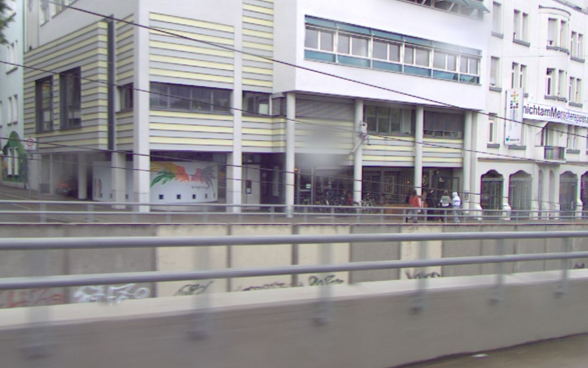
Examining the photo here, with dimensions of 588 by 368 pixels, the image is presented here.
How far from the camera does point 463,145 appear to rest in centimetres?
3807

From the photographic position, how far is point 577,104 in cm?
5012

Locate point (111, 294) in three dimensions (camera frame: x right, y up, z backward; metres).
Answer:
(-3.87, -2.25, -11.72)

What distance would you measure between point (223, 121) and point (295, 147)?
425cm

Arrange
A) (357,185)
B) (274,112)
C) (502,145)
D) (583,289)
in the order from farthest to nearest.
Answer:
(502,145)
(357,185)
(274,112)
(583,289)

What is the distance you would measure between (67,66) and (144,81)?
6561 mm

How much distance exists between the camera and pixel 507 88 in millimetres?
40366

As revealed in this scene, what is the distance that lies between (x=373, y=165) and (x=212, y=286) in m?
22.4

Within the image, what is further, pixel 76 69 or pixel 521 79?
pixel 521 79

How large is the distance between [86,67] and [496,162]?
27.5 meters

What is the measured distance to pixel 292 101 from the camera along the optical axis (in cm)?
2935

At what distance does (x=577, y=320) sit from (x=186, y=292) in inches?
333

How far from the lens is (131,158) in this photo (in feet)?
81.3

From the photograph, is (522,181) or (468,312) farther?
(522,181)

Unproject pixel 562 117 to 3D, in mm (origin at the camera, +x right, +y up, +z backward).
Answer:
(19818, 4733, -46375)

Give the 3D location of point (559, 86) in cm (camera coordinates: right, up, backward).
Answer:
(1917, 687, -4547)

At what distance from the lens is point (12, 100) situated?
4167cm

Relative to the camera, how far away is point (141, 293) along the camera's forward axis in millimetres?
12169

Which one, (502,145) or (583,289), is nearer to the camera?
(583,289)

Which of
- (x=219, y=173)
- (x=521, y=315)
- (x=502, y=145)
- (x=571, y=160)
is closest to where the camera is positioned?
(x=521, y=315)

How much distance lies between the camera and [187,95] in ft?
86.6

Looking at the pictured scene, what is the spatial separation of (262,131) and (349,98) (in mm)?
5644

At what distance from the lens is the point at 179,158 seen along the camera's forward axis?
28.4 metres
